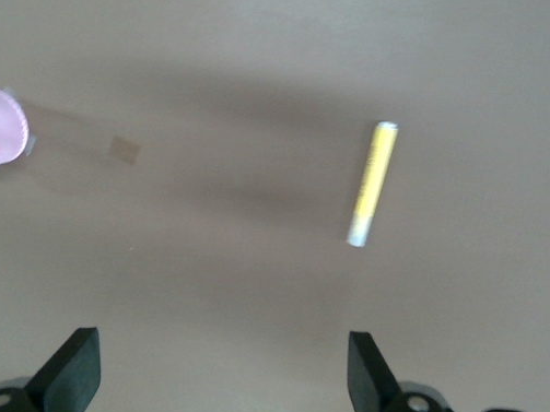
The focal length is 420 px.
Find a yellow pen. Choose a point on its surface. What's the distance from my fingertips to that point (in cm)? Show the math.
Where the fingertips would meet: pixel (227, 338), depth ≈ 16.4 cm
Yellow pen: pixel (385, 132), depth ≈ 41.0 cm
Ahead = object depth - fingertip depth = 41.0 - 16.4 = 24.6 cm
Right of the fingertips ≈ 13.7 cm
Down from the fingertips ≈ -11.0 cm
Distance = √(ahead² + right² + down²) = √(24.6² + 13.7² + (-11.0)²) = 30.2 cm
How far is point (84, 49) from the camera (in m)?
0.41
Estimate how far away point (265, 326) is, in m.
0.50
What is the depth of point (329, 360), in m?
0.51
